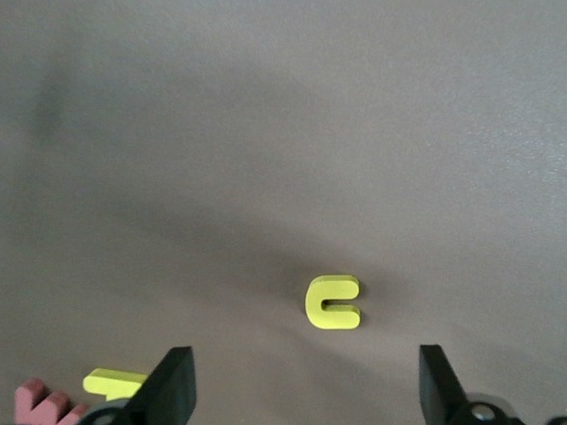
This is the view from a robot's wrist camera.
- need to line up on the pink zigzag letter, how much each way
Reply in plain English.
- 13.8 cm left and 5.4 cm down.
- Depth to the pink zigzag letter, please. Reply in plain English.
- 21.9 cm.
